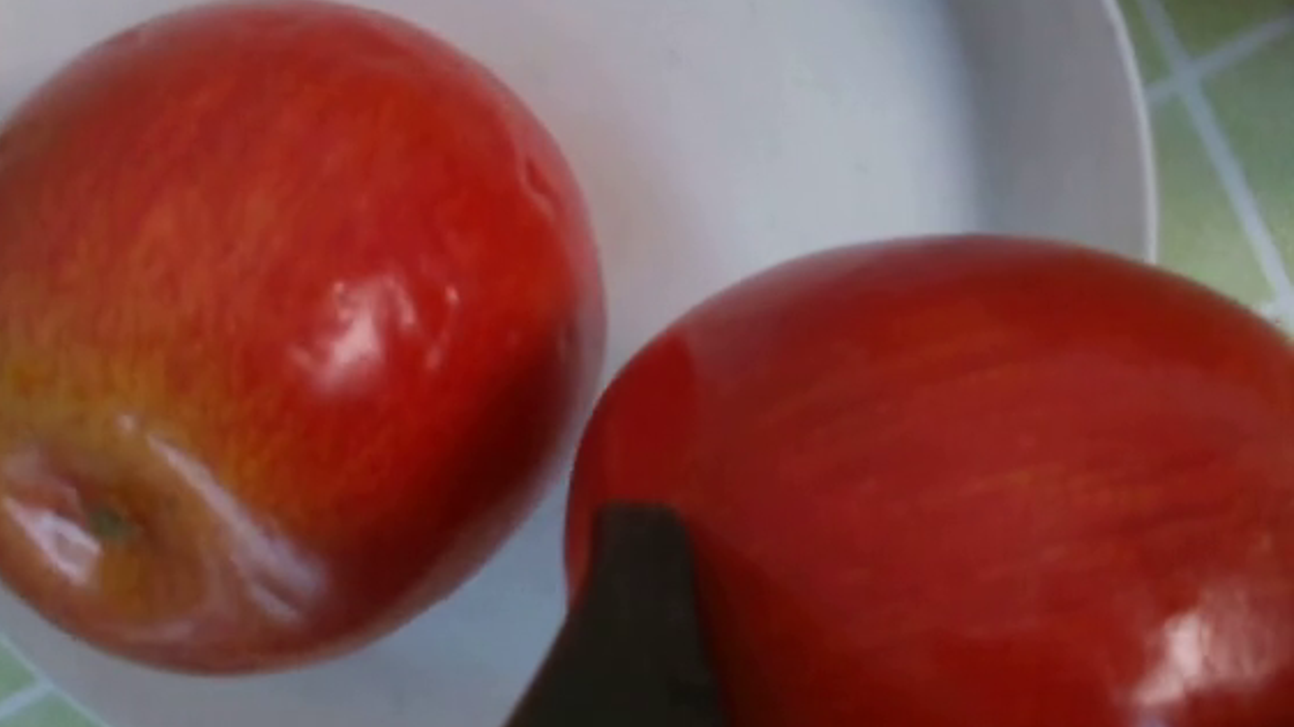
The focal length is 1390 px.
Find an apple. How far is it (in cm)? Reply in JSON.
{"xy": [257, 328], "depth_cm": 14.3}
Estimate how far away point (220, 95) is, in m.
0.15
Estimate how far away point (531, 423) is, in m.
0.16
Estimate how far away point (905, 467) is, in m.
0.10
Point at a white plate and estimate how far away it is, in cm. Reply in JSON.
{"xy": [799, 5], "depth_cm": 20.1}
